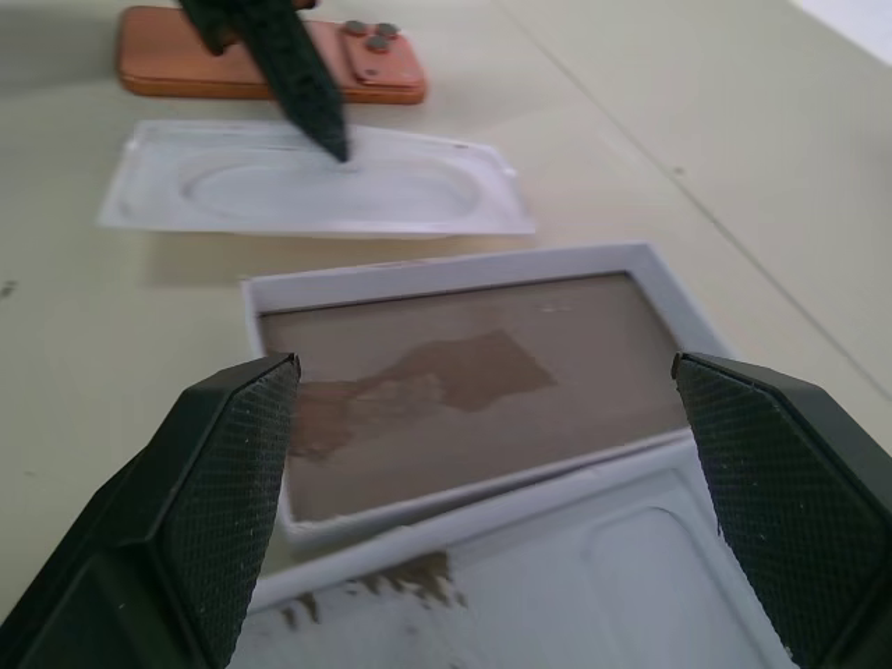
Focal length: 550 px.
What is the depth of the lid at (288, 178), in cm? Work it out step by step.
Real size: about 19.0 cm
Opposite edges: (117, 173), (516, 186)
Size in pixels = sqrt((516 - 117)^2 + (186 - 173)^2) = 399 px
Distance = focal length * real size / size in pixels = 550 * 19.0 / 399 = 26.2 cm
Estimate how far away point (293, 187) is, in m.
0.258
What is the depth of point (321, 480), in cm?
17.1
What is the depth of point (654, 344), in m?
0.242
